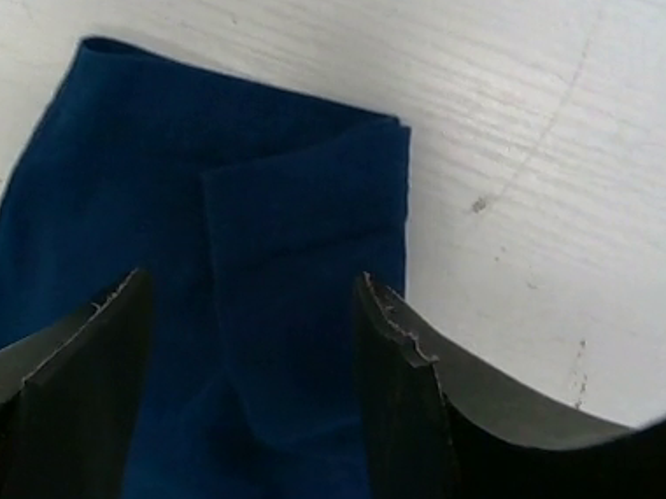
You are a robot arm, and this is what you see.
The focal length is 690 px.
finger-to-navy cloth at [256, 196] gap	1.5 inches
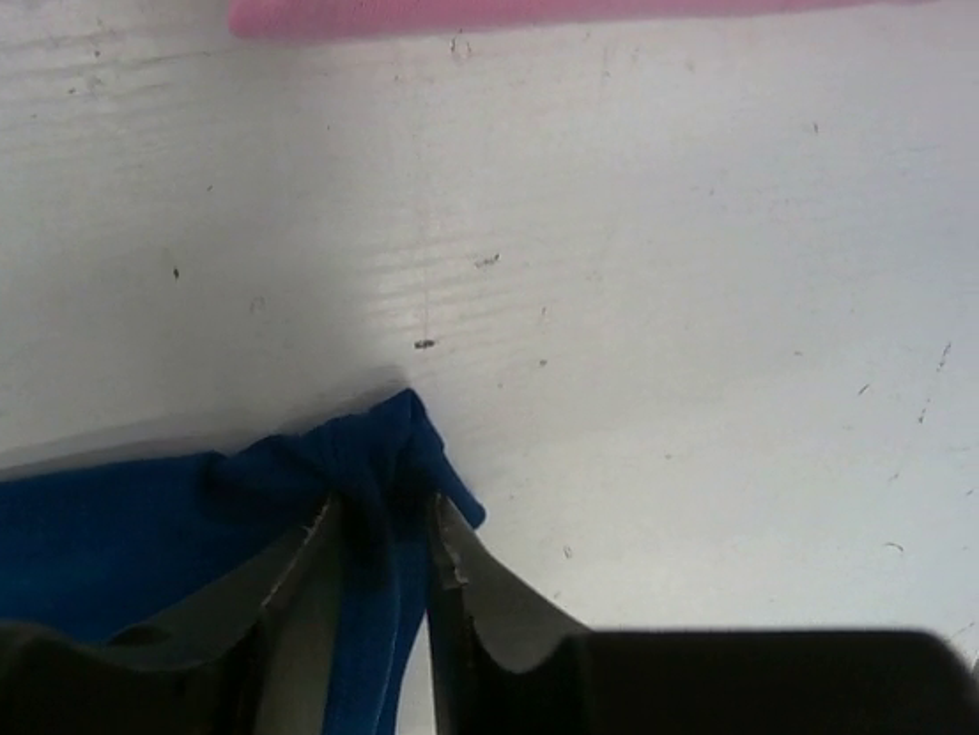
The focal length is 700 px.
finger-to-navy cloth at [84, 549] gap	2.6 inches
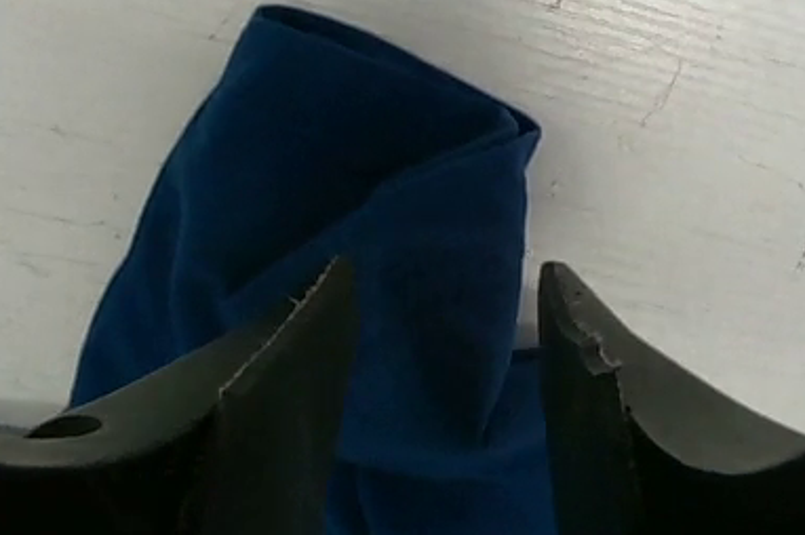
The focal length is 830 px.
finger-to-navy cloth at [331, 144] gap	1.7 inches
